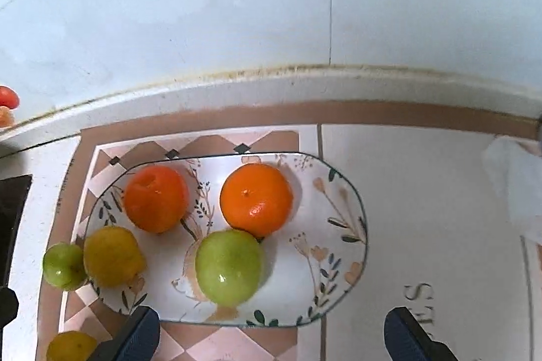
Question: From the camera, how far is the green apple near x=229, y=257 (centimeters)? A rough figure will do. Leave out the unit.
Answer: 22

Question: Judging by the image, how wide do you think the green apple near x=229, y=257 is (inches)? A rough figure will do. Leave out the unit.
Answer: 2

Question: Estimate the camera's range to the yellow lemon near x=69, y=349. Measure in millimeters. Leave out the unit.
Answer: 219

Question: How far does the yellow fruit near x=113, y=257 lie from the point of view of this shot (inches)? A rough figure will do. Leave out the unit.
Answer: 9

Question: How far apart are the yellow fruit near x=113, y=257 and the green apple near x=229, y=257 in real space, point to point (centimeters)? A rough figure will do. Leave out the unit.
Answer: 11

